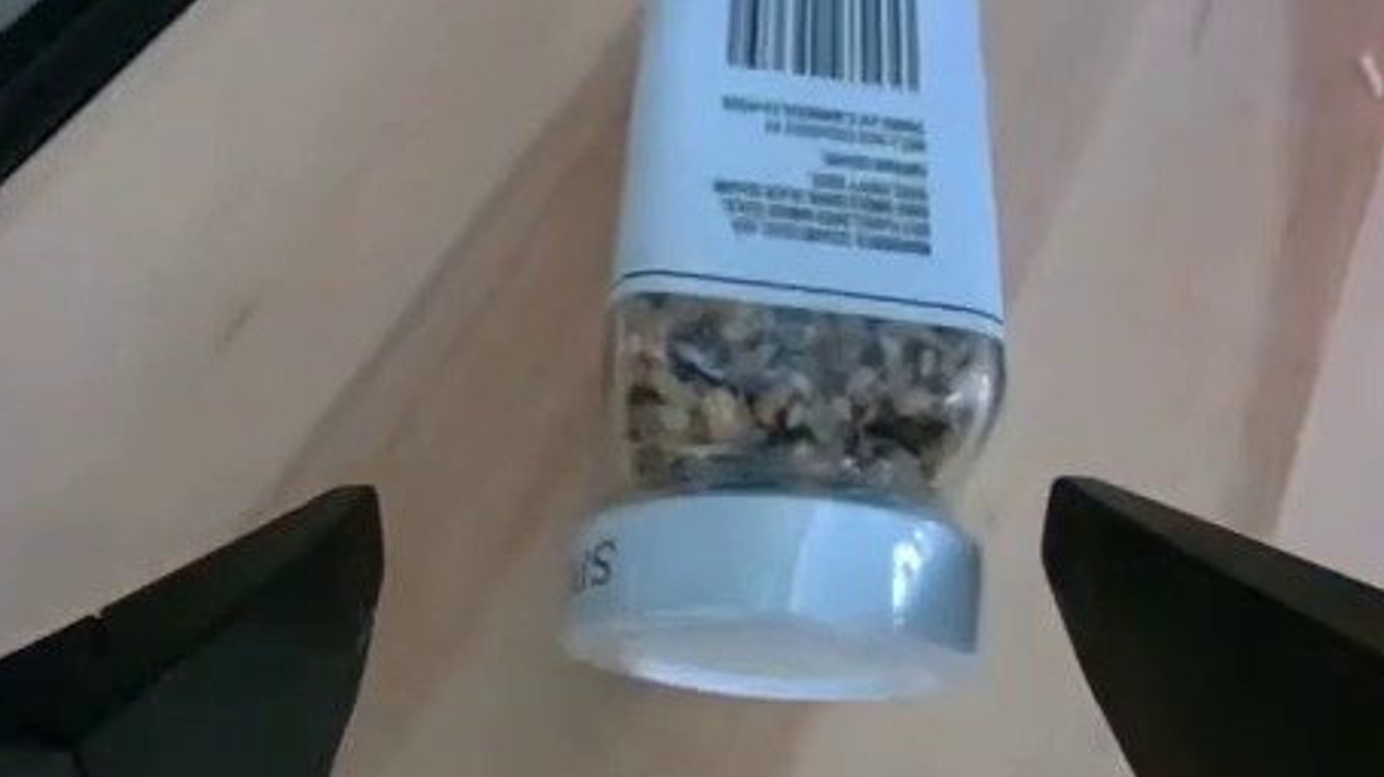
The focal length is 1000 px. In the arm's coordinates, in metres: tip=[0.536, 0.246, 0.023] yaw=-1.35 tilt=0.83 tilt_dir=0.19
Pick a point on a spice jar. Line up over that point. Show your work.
Spice jar: pixel (803, 284)
Spot straight below the gripper: (741, 538)
Error right in the image: about 0.004 m
Error up in the image: about 0.019 m
Image right, in the arm's axes = (cos(yaw), sin(yaw)) = (cos(-1.35), sin(-1.35)) = (0.219, -0.976)
Image up, in the arm's axes = (-sin(yaw), cos(yaw)) = (0.976, 0.219)
Move = error right * image right + error up * image up = 0.004 * (0.219, -0.976) + 0.019 * (0.976, 0.219) = (0.019, 0.000) m
Goal = tip + move = (0.536, 0.246) + (0.019, 0.000) = (0.555, 0.246) m
Length of the move = sqrt(0.019^2 + 0.000^2) = 0.019 m
Lined up already (within 0.02 m)? 0.019 < 0.02, so yes
